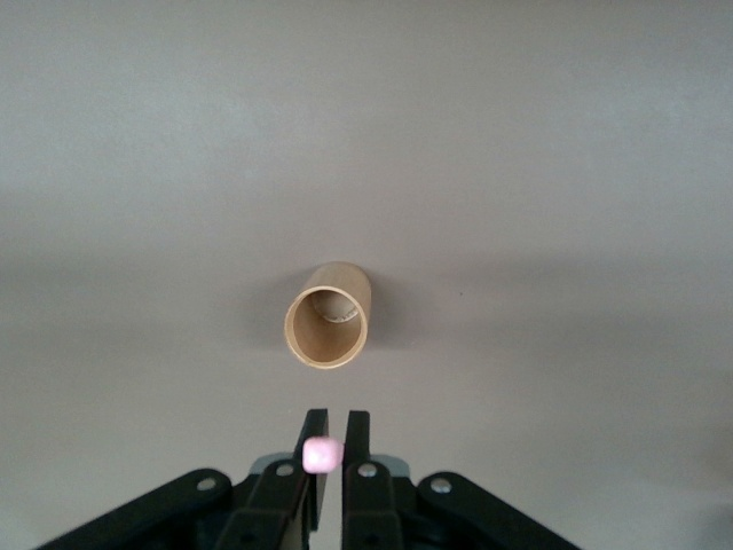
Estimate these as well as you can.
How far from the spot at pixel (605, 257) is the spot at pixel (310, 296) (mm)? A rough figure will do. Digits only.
359
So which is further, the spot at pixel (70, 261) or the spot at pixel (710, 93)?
spot at pixel (70, 261)
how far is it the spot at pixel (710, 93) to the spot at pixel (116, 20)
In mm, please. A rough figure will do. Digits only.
657
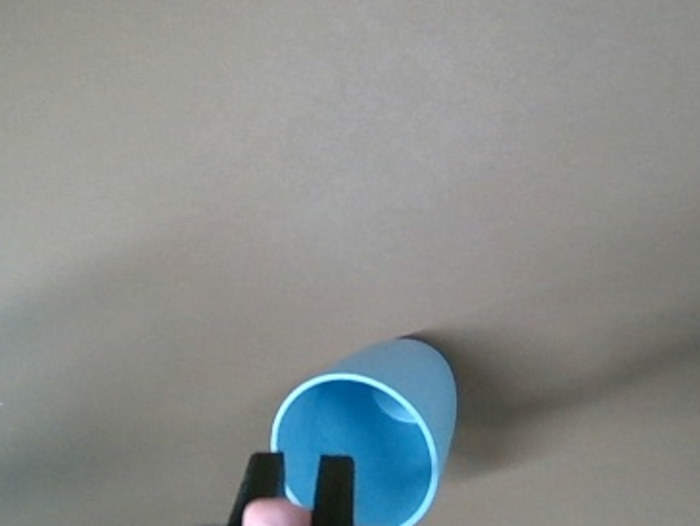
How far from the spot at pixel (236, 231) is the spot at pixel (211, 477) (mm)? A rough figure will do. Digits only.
170
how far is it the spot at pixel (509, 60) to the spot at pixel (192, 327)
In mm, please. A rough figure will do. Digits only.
258
